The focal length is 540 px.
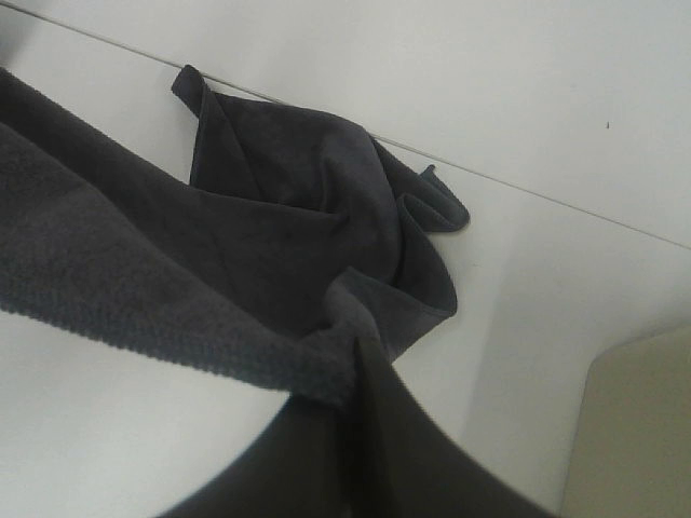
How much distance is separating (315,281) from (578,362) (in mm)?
240

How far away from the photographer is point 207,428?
0.440m

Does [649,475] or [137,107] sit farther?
[137,107]

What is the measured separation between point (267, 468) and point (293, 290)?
0.408 metres

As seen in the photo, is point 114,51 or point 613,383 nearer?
point 613,383

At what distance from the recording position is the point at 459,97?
1.793 ft

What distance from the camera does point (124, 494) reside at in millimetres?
423

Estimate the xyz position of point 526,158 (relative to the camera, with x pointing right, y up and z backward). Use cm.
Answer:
(17.7, 8.1, -53.2)

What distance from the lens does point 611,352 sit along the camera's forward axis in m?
0.458

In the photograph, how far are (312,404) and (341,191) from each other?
421 millimetres

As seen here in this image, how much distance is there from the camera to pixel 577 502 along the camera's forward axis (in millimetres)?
417

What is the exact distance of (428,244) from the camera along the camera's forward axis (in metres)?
0.487

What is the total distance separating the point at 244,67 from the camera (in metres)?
0.546

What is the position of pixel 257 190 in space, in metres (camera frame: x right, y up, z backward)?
(-0.084, 0.048, -0.512)

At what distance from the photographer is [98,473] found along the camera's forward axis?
427 mm

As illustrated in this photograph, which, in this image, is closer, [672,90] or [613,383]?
[613,383]

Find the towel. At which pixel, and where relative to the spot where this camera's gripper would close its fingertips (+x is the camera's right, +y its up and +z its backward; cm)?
(271,216), offset (-6.8, 5.3, -37.3)

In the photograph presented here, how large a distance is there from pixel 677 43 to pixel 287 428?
654 mm
